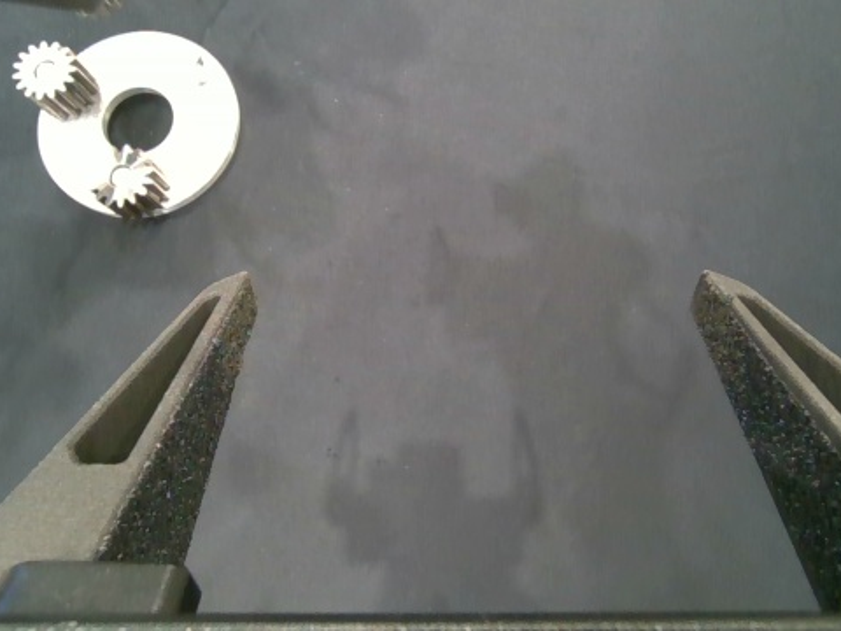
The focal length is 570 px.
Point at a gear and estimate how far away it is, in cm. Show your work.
Pixel: (53, 77)
Edges: (35, 100), (76, 59)
Size in the image = sqrt((76 - 35)^2 + (100 - 59)^2) = 58 px
Real size ≈ 3.8 cm
Depth = focal length * real size / size in the image = 570 * 3.8 / 58 = 37.3 cm
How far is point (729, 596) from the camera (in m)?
0.34
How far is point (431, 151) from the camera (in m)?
0.39
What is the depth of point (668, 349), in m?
0.37
